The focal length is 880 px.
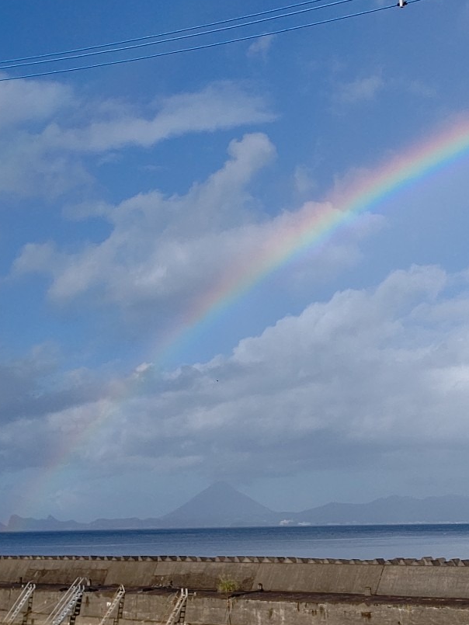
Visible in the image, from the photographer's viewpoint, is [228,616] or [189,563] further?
[189,563]

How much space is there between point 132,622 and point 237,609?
267 inches

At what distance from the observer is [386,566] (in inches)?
1552

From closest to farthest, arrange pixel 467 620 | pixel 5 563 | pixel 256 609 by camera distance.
pixel 467 620, pixel 256 609, pixel 5 563

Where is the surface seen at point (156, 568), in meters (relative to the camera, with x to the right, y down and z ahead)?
(-4.34, 14.25, 48.84)

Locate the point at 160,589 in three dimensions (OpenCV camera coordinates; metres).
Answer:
(-3.87, 14.47, 45.84)

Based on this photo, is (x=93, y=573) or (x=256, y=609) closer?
(x=256, y=609)

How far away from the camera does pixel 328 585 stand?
40749 millimetres

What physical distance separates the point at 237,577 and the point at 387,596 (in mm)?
9575

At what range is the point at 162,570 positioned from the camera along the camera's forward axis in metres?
48.4

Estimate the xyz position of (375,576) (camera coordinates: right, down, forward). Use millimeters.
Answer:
(6326, 11857, 39401)

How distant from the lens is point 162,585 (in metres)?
47.3

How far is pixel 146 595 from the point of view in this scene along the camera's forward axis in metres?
43.7

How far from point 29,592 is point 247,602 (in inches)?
628

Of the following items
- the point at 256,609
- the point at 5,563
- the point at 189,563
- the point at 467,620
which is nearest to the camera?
the point at 467,620

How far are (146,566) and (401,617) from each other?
1951 cm

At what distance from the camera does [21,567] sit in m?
56.1

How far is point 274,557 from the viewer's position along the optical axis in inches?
1750

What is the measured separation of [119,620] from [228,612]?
7.13 meters

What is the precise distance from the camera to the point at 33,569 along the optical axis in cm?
5509

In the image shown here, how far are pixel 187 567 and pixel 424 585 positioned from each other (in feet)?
48.6

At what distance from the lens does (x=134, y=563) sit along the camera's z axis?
50538 millimetres

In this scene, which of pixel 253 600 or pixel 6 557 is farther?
pixel 6 557
